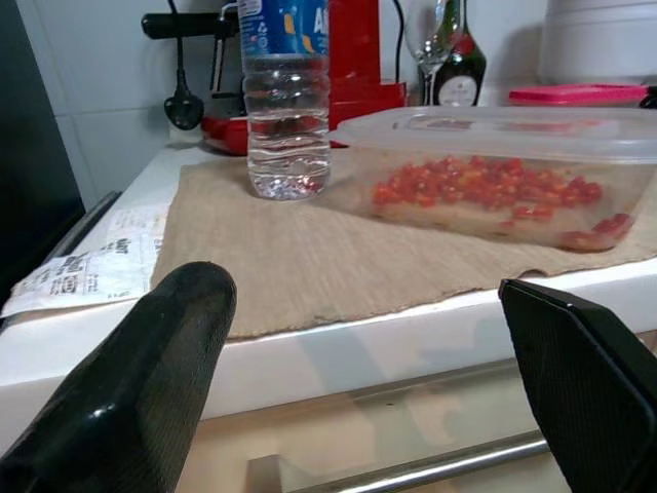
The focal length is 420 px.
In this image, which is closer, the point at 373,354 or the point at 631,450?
the point at 631,450

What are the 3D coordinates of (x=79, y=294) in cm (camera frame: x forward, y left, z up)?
(19.7, 11.9, -2.2)

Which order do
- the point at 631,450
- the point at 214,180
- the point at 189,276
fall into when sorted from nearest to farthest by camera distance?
the point at 631,450 < the point at 189,276 < the point at 214,180

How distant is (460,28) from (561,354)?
0.62 metres

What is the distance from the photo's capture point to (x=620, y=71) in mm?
530

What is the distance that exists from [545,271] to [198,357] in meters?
0.18

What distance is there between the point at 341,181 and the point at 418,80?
0.36 m

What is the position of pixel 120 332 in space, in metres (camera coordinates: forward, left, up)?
(0.066, 0.033, -0.013)

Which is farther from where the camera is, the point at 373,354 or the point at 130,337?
the point at 373,354

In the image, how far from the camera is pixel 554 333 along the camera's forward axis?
79 mm

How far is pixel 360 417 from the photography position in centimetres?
19.9

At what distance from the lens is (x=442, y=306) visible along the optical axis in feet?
0.60

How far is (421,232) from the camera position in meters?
0.25

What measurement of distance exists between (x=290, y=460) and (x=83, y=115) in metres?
0.60

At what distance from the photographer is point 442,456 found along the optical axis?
22.7 centimetres

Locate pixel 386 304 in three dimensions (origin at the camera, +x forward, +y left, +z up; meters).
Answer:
(0.187, -0.025, -0.025)

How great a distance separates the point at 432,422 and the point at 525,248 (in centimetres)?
10.3

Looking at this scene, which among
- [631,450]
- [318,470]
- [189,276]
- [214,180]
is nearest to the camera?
[631,450]

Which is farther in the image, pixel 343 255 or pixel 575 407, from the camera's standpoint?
pixel 343 255

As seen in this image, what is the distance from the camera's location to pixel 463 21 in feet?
1.93

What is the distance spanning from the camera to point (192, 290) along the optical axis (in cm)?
8.3

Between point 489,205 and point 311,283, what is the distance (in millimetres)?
104

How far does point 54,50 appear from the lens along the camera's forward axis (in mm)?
557
